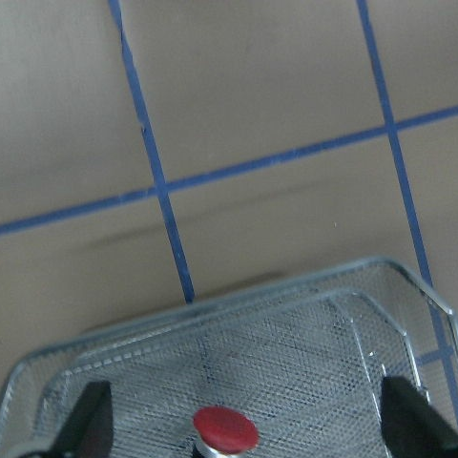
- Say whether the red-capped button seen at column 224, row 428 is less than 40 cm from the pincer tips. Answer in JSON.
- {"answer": true}
